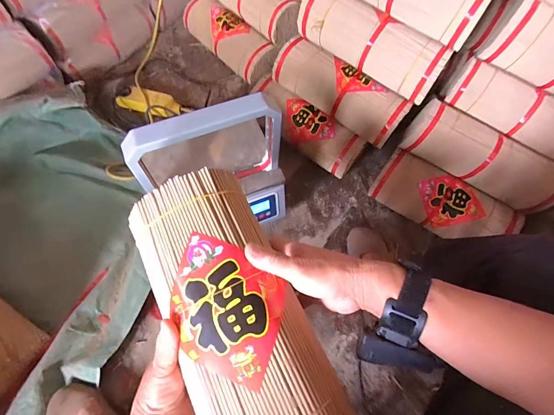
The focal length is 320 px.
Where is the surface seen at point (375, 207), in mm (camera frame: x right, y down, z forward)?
(259, 1, 838)

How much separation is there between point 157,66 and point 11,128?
1.454ft

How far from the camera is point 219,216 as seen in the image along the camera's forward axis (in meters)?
0.335

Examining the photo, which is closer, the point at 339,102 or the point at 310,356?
the point at 310,356

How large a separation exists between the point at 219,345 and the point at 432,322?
18.9 centimetres

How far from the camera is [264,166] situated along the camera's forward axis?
66.8 cm

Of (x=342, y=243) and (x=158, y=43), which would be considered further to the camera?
(x=158, y=43)

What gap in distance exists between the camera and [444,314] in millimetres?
269

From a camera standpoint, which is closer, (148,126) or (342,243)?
(148,126)

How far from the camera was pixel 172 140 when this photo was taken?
1.588 feet

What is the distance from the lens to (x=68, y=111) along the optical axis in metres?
0.808

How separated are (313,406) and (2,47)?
0.943 meters

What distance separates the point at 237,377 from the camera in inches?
11.12

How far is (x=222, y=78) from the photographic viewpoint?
996 mm

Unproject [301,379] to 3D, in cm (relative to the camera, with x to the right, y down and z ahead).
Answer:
(2.2, 15.2, 28.2)

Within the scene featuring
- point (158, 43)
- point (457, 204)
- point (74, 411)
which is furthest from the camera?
point (158, 43)

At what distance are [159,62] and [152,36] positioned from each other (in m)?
0.091

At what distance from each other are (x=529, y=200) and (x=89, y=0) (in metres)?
1.169

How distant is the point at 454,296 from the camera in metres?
0.276

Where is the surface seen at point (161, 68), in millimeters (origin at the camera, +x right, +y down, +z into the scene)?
(-362, -438, 1007)

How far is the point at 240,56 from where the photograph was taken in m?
0.937

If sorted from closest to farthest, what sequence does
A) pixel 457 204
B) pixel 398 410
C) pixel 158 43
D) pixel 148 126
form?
pixel 148 126 < pixel 398 410 < pixel 457 204 < pixel 158 43

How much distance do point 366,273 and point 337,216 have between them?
53.8 centimetres
